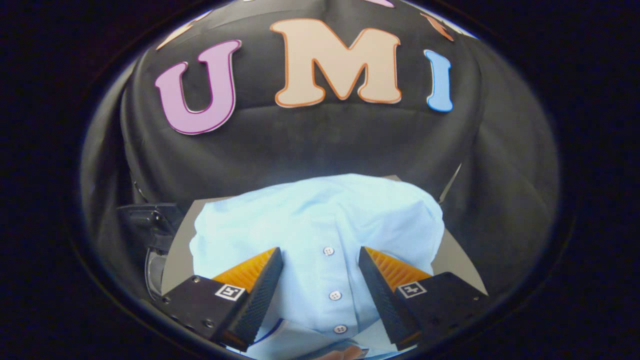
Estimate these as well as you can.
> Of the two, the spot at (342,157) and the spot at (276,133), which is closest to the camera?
The spot at (276,133)
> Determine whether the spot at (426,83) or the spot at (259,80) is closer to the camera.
The spot at (259,80)
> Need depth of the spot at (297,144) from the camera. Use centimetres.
~44.9 cm
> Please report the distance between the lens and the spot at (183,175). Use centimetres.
~43.4 cm
